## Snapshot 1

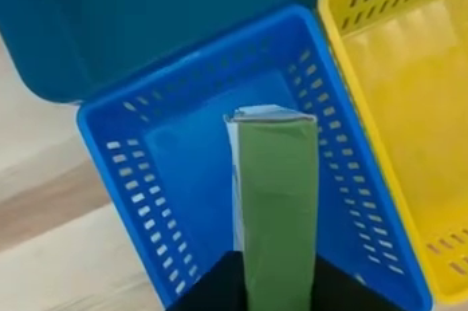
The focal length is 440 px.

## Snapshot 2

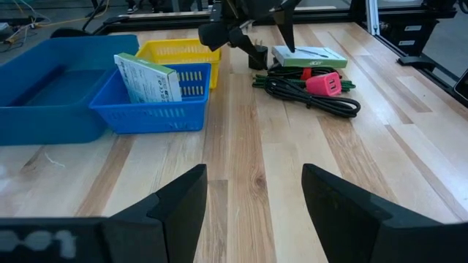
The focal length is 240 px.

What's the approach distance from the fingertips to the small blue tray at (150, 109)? About 199 mm.
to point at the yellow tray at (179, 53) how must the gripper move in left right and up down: Translate 125 mm left and 46 mm up.
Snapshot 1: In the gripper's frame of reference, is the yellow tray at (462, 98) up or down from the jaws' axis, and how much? Should be 24 mm up.
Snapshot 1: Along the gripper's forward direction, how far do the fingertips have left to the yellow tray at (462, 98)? 152 mm ahead.
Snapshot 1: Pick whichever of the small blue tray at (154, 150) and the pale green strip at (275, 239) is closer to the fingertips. Nearer: the pale green strip
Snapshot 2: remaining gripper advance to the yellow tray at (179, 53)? Roughly 408 mm.
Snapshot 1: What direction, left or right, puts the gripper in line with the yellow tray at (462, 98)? Hmm, right.
